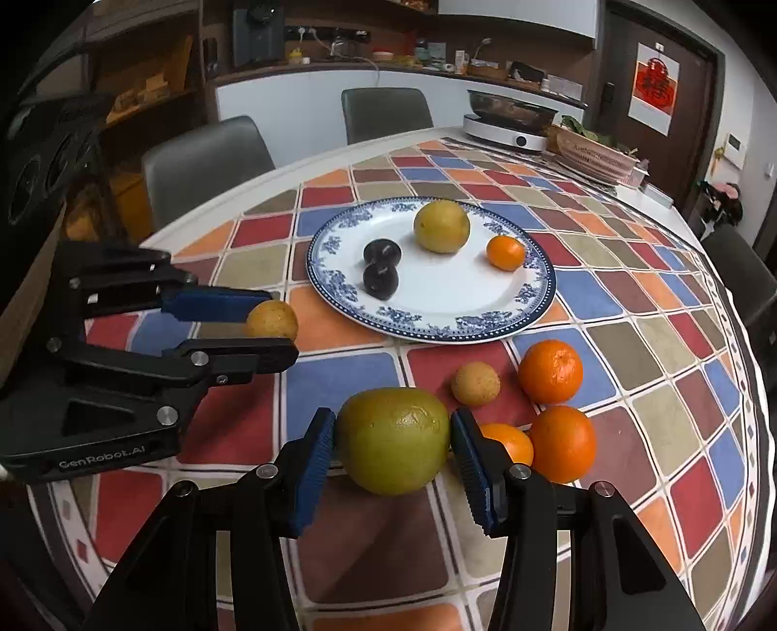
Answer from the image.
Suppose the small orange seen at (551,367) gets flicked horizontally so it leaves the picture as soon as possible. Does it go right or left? right
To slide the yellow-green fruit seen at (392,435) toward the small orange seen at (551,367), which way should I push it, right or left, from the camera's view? right
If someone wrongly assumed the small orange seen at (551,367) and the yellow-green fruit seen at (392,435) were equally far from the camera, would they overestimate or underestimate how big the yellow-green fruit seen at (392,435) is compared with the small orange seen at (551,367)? overestimate
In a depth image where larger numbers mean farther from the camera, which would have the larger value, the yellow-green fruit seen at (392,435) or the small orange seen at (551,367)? the small orange
